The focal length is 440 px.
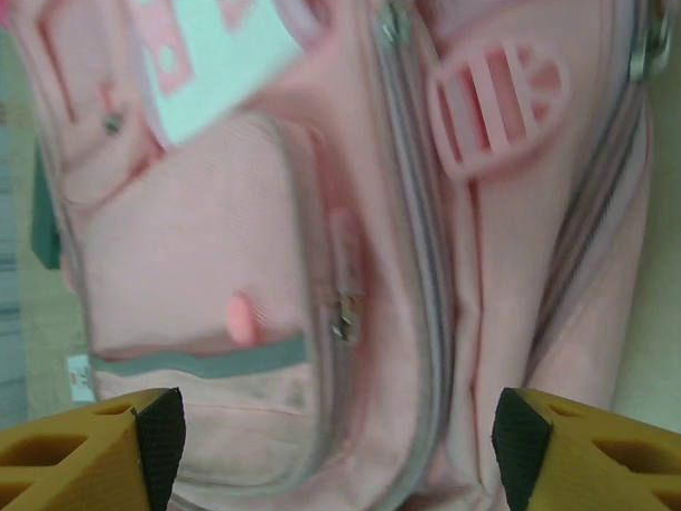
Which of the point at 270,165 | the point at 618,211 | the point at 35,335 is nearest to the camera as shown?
the point at 618,211

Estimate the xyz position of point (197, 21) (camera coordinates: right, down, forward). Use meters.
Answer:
(-0.060, -0.098, 0.183)

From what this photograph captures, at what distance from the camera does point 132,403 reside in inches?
3.23

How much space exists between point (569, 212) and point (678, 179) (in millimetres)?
29

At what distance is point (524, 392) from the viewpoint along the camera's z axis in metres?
0.088

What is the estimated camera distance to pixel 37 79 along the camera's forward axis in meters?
0.310

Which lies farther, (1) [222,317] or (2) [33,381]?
(2) [33,381]

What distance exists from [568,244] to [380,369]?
0.238 feet

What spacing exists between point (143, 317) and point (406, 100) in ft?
0.576

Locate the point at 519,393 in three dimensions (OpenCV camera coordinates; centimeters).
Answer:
(3.5, 2.7, 8.7)

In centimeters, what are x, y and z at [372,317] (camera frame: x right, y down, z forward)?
(1.1, 2.1, 15.1)

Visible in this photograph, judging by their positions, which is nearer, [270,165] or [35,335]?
[270,165]

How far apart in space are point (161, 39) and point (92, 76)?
9.2 cm

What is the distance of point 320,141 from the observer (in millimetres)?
155

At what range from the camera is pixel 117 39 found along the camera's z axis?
0.751 feet

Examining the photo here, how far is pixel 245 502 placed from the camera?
7.58 inches

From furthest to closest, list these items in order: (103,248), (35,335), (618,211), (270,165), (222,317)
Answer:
1. (35,335)
2. (103,248)
3. (222,317)
4. (270,165)
5. (618,211)

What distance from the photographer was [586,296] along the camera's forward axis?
137 millimetres

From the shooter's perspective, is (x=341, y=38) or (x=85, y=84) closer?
(x=341, y=38)

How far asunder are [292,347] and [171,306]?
0.282ft

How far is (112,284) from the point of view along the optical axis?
25.2cm

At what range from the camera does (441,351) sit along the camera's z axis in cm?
14.0

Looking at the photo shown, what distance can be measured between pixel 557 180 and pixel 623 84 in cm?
3.2
